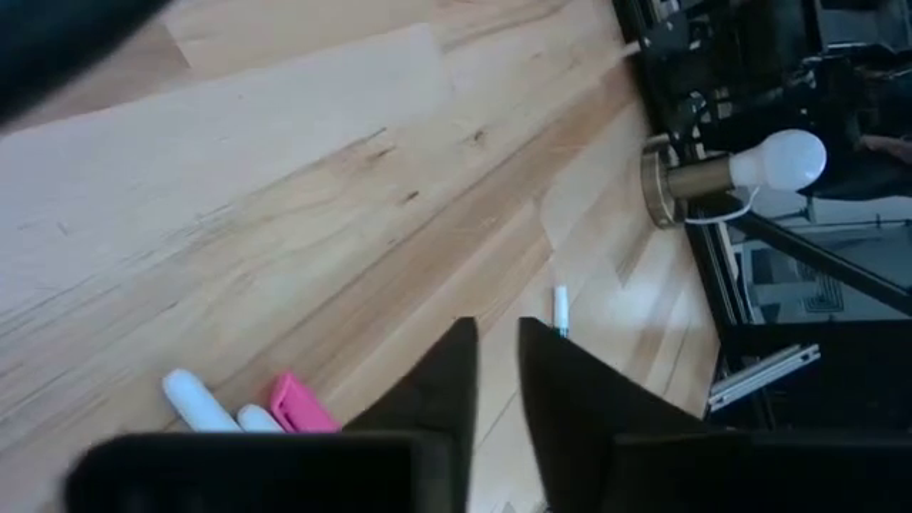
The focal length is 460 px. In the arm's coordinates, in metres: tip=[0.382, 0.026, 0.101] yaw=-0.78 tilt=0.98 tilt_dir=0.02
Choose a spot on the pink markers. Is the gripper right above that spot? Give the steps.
Pink markers: pixel (307, 409)
Where the gripper would land: (284, 363)
Gap right in the image ≈ 0.008 m
Gap up in the image ≈ -0.018 m
Image right, in the arm's axes = (cos(yaw), sin(yaw)) = (cos(-0.78), sin(-0.78)) = (0.711, -0.703)
Image up, in the arm's axes = (-sin(yaw), cos(yaw)) = (0.703, 0.711)
Move = gap right × image right + gap up × image up = 0.008 × (0.711, -0.703) + (-0.018) × (0.703, 0.711) = (-0.007, -0.018) m
Target = tip + move = (0.382, 0.026) + (-0.007, -0.018) = (0.375, 0.008) m
Length of the move = √((-0.007)² + (-0.018)²) = 0.019 m
Lined up (within 0.02 m)? 0.019 < 0.02, so yes
